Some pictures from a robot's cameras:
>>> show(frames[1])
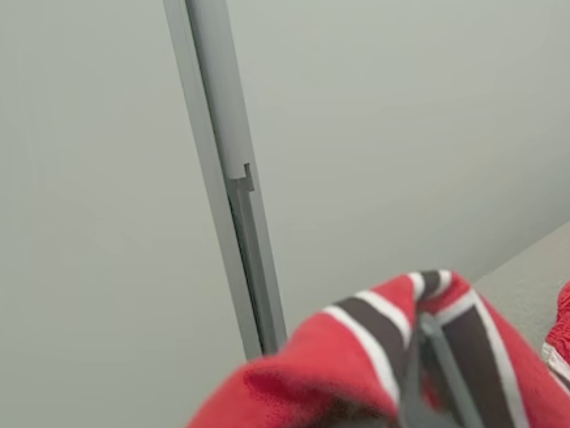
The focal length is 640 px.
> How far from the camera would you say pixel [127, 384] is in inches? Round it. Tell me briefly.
Roughly 29 in.
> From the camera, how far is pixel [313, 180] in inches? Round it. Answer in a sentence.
It's 35 in away.
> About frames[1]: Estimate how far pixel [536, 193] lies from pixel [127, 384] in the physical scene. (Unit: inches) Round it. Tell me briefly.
Approximately 37 in.
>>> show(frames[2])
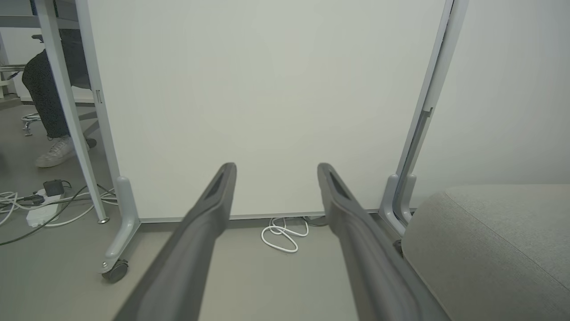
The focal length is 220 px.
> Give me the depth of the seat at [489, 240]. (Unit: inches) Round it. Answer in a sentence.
The seat at [489, 240] sits about 16 in away.
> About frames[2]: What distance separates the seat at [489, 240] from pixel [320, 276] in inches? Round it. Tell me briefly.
Somewhere around 18 in.
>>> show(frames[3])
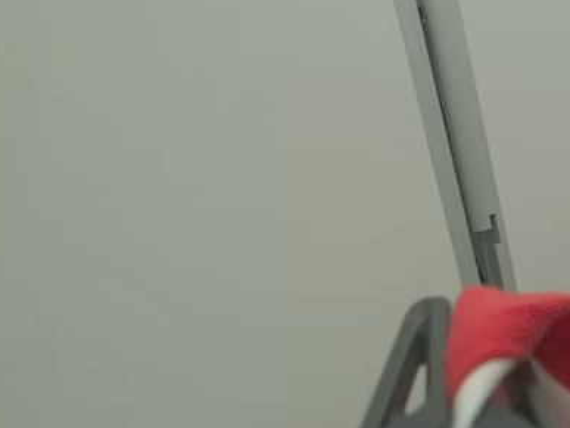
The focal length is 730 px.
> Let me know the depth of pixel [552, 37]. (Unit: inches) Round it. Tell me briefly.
About 32 in.
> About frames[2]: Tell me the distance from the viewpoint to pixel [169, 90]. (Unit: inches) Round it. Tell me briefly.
24 in.
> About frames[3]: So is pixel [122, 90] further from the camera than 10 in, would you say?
Yep
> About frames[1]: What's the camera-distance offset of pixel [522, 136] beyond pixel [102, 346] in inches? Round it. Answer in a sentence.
Pixel [522, 136] is 21 in farther back.
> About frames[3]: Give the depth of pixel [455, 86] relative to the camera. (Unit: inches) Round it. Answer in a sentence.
I'd estimate 30 in.
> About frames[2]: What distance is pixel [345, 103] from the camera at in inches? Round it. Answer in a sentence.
It's about 28 in away.
